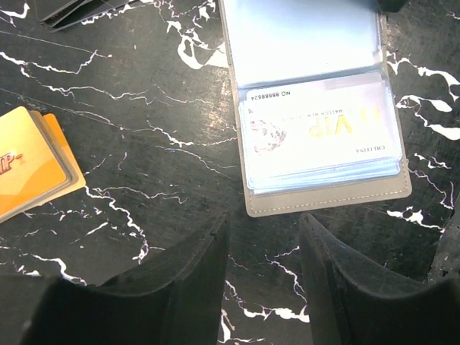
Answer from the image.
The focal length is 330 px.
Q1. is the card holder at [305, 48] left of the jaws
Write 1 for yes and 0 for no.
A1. 0

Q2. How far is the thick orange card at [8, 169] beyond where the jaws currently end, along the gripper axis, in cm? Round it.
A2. Around 6 cm forward.

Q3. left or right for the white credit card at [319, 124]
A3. Should be right.

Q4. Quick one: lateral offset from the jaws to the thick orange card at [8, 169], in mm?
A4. It's 167 mm left.

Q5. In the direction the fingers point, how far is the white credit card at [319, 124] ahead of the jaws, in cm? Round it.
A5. Looks like 8 cm.

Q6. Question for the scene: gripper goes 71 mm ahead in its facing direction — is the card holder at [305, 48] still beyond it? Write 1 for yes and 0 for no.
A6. 1

